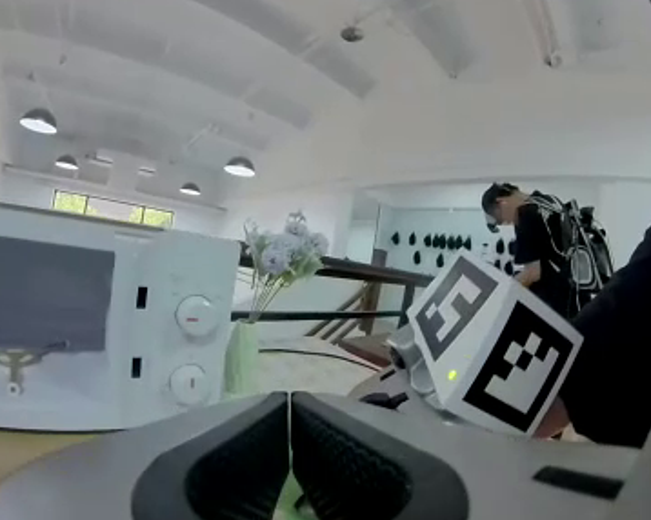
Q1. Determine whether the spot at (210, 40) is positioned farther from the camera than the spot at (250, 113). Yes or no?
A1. no

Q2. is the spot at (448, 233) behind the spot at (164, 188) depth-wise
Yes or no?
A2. no

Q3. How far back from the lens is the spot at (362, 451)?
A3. 7 cm

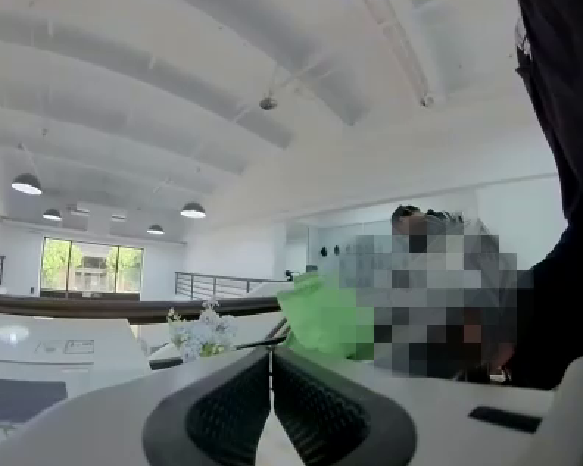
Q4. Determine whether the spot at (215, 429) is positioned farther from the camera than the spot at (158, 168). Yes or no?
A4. no

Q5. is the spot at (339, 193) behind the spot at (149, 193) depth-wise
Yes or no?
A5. no

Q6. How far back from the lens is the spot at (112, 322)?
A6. 41 cm

